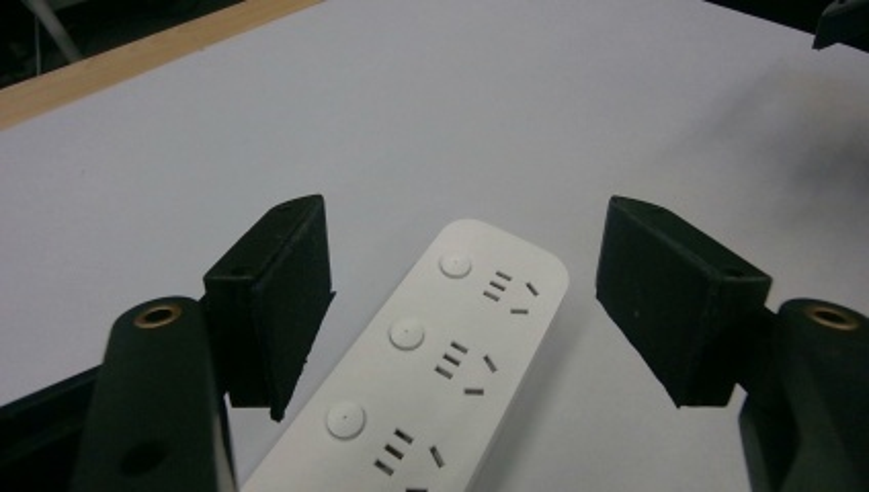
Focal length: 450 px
Measured from the camera's view, what's the offset of the round button at pixel (345,417) from the power strip at pixel (394,429) in left/right, up/down and forward/back? (in cm) Positive means right and down and forward.
Answer:
-1.9, -0.4, 0.2
Hey, quick question: would the round button be narrow enough for the gripper if the fingers open to 2.5 cm?
Answer:
Yes
